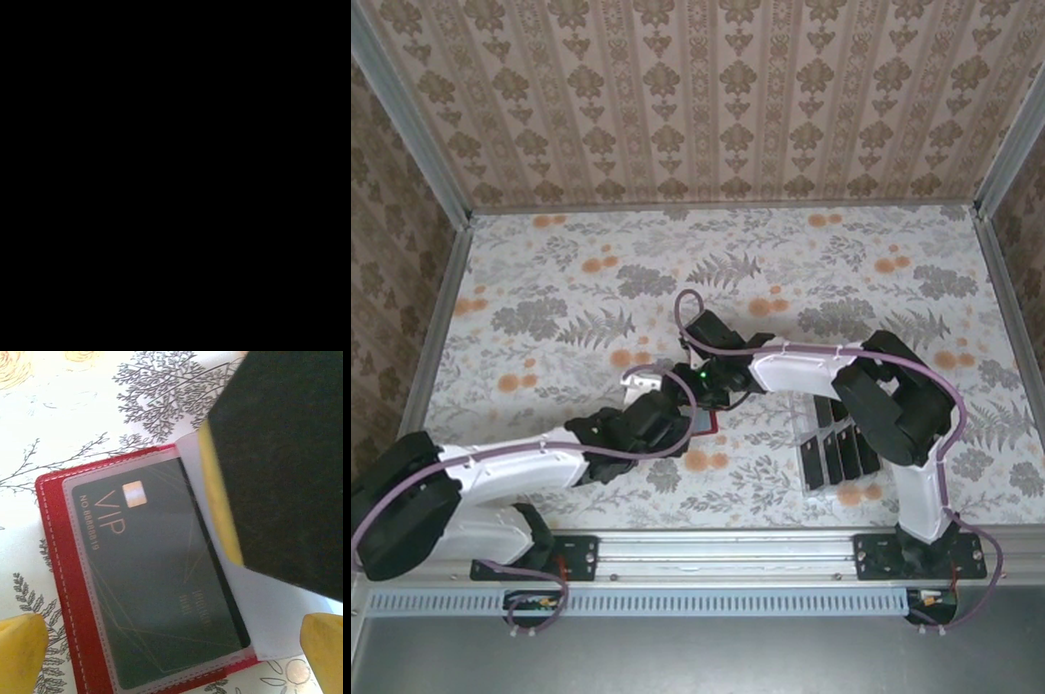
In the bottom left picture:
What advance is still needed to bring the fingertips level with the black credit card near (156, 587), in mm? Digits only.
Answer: 22
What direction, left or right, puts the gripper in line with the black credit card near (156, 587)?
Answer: left
